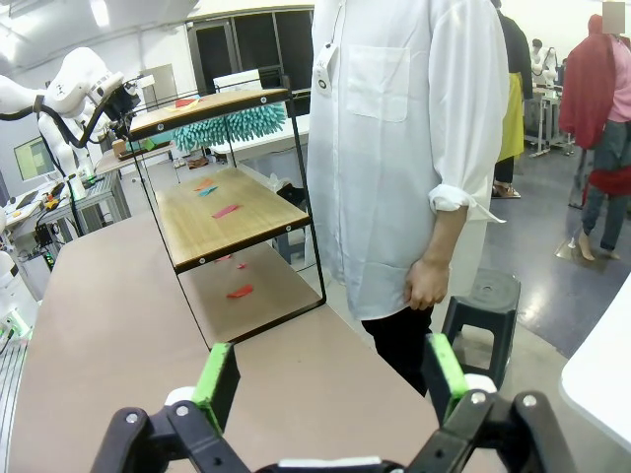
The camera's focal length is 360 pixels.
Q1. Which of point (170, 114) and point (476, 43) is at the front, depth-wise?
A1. Point (170, 114)

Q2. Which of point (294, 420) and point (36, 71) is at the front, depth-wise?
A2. Point (294, 420)

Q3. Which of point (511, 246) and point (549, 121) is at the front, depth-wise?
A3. Point (511, 246)

